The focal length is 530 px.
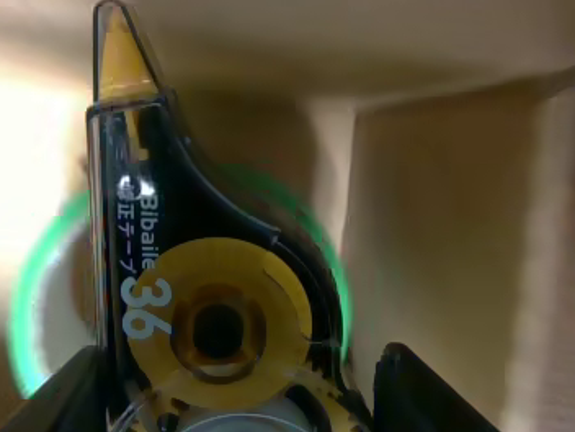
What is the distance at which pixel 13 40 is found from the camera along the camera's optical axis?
0.161 m

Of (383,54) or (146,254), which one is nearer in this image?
(146,254)

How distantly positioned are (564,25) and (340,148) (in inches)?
3.93

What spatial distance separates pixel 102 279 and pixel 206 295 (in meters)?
0.017

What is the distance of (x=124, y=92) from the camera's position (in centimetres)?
8.2

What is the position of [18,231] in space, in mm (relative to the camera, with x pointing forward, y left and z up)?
(171, 90, -5)

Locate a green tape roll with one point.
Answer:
[40, 318]

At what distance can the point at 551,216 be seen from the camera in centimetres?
21.9

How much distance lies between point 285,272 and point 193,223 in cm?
1.6

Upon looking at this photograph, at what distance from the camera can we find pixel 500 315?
0.221 m

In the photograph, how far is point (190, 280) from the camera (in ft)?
0.268

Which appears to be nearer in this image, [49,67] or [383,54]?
[49,67]

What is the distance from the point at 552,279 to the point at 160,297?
0.625 feet

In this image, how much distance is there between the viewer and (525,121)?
0.210 meters

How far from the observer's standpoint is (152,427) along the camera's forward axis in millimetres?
78

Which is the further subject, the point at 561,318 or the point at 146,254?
the point at 561,318

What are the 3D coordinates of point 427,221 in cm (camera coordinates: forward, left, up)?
(20.7, -5.2, -0.2)

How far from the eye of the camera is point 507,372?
0.739 feet
